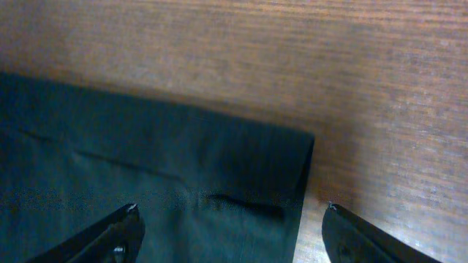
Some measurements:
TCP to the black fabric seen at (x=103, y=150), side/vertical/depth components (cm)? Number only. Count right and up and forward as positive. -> -7.7, 0.2, 5.2
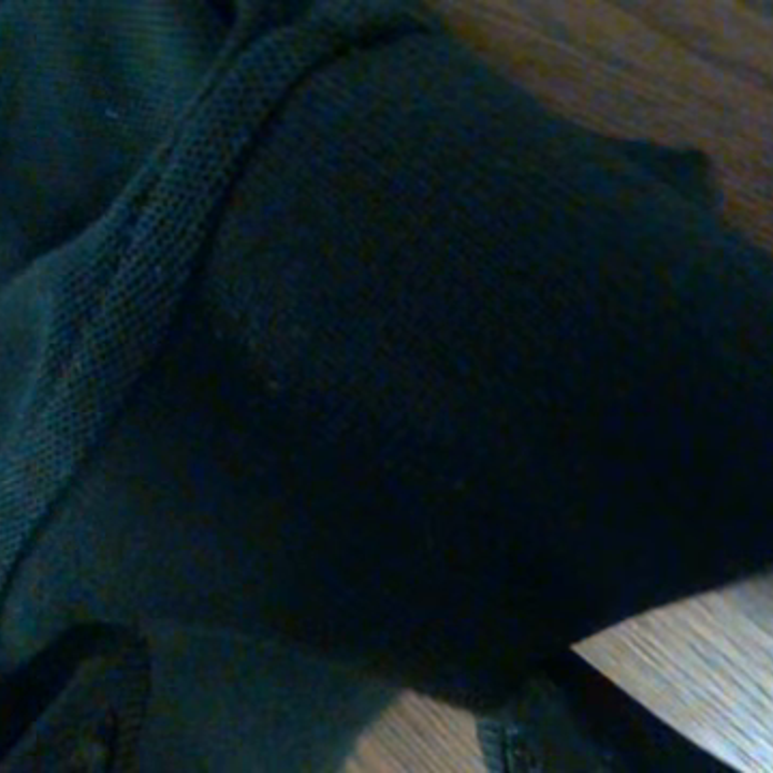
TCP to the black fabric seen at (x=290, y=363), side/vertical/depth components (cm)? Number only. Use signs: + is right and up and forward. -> -0.2, 3.7, 0.9
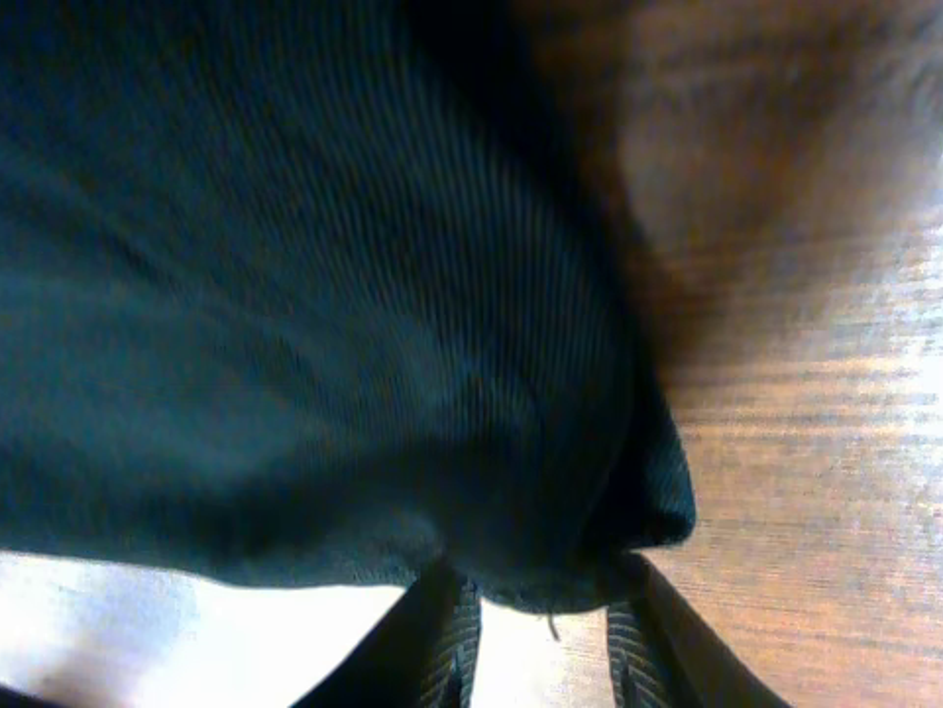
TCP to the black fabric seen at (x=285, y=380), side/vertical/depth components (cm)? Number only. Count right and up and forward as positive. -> -3.7, 2.9, 1.1
